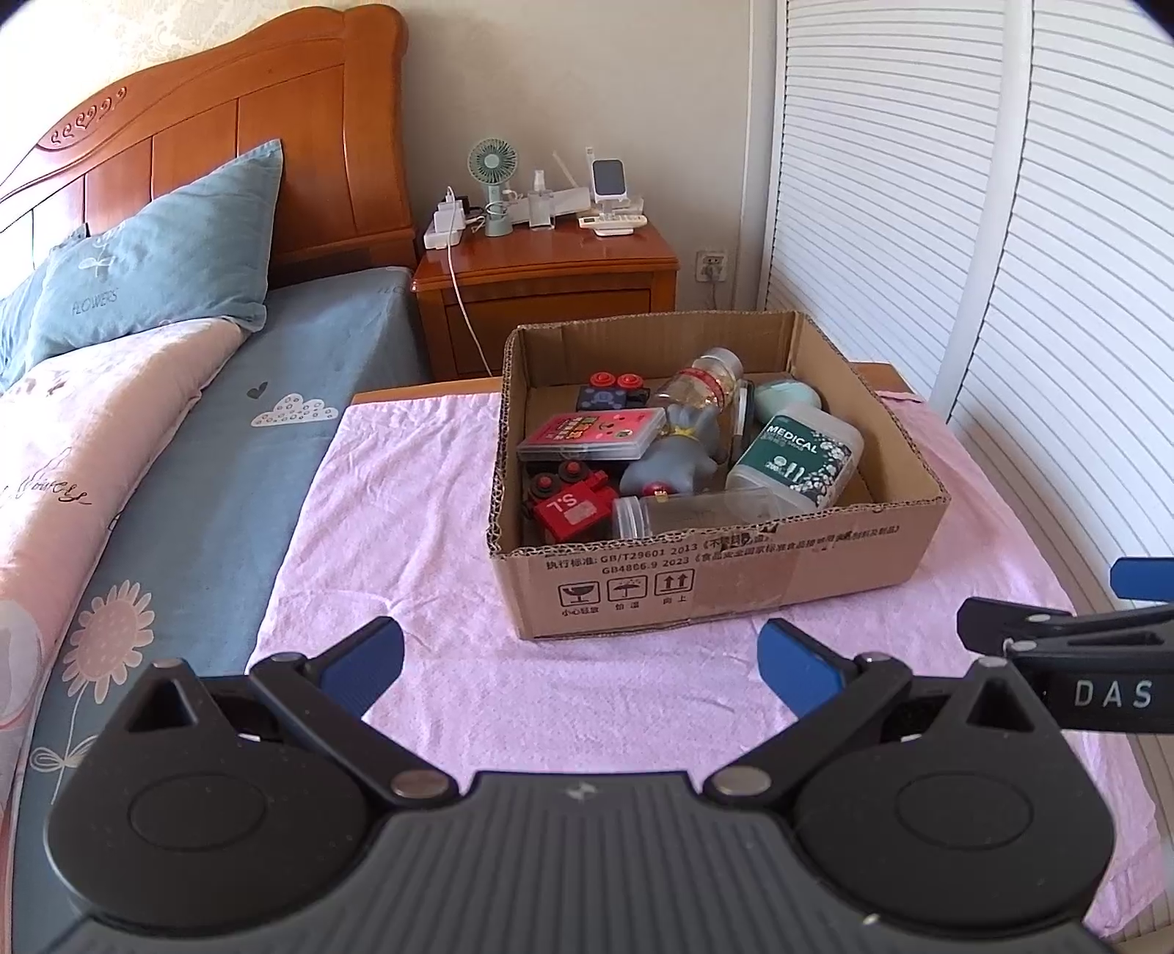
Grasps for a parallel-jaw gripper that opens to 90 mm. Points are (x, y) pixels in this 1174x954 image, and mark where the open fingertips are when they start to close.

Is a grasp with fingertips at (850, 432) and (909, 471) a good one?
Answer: No

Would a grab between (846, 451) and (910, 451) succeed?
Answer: Yes

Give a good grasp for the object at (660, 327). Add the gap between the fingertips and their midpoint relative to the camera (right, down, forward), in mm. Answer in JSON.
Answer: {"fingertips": [[720, 450], [788, 453]], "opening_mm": 53, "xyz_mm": [130, -30, 393]}

